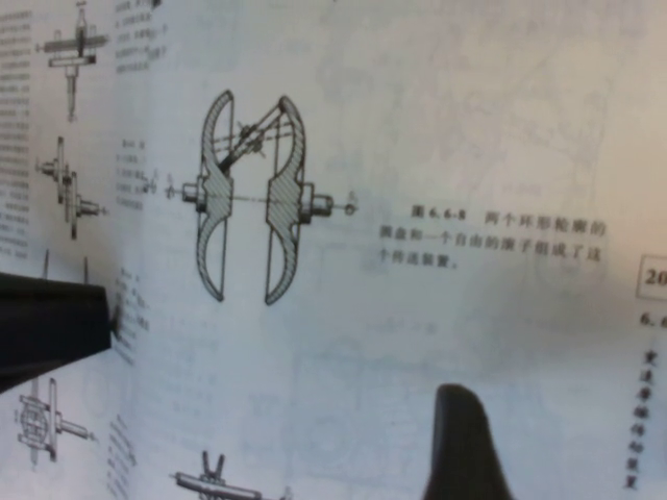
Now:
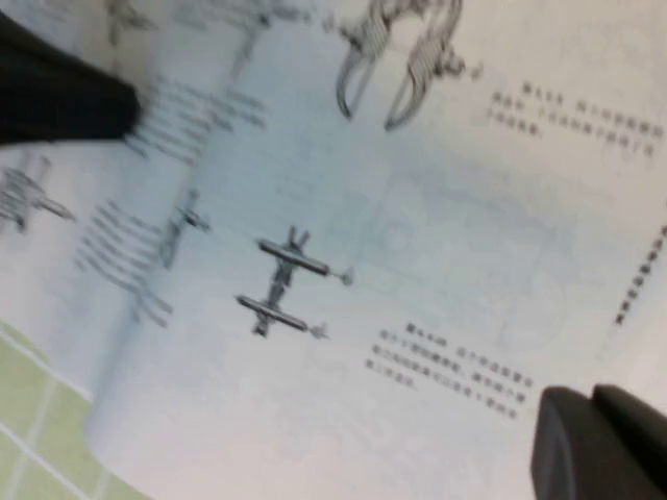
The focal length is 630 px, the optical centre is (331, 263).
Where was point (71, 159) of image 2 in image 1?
[76, 376]
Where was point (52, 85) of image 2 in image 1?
[15, 326]
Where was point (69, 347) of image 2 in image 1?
out of view
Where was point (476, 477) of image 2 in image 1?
out of view
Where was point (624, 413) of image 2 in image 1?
on the gripper
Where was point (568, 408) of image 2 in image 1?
on the gripper
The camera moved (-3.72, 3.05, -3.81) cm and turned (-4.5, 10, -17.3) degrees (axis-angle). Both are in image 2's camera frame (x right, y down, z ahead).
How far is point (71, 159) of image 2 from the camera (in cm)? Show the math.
Match in image 1: (76, 376)
Lens distortion: small
Without the rotation = (76, 376) rotated by (4.5, -10, 17.3) degrees = (-77, 229)
Parallax in x = -77 − 71 = -148 px
Pixels from centre = -77 − 331 = -408 px
Depth = (focal length × move right − pixels from centre × move ahead) ÷ parallax = (630 × (-3.72) − (-408) × (-3.81)) ÷ (-148) = (-2343.6 − 1554.48) ÷ (-148) = -3898.08 ÷ (-148) = 26.3 cm
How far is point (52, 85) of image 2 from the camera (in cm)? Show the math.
Match in image 1: (15, 326)
Lens distortion: small
Without the rotation = (15, 326) rotated by (4.5, -10, 17.3) degrees = (-134, 156)
Parallax in x = -134 − 52 = -186 px
Pixels from centre = -134 − 331 = -465 px
Depth = (focal length × move right − pixels from centre × move ahead) ÷ parallax = (630 × (-3.72) − (-465) × (-3.81)) ÷ (-186) = (-2343.6 − 1771.65) ÷ (-186) = -4115.25 ÷ (-186) = 22.1 cm
